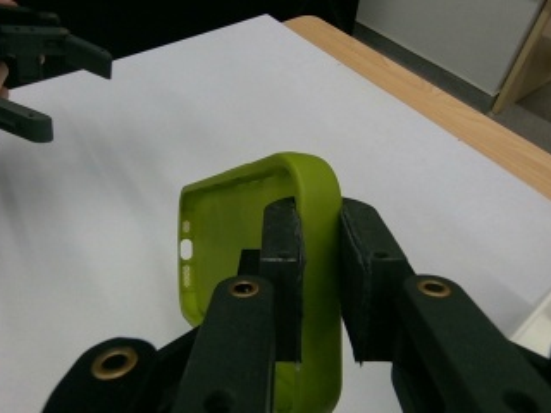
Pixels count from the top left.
the spot at (293, 298) camera distance:
76 millimetres
less depth (the spot at (422, 176) vs the spot at (355, 307)):
the spot at (355, 307)
the spot at (155, 148) range from camera:
427 millimetres
the spot at (68, 229)/the spot at (47, 393) farther from lens:
the spot at (68, 229)
the spot at (408, 248) range from camera:
337 millimetres
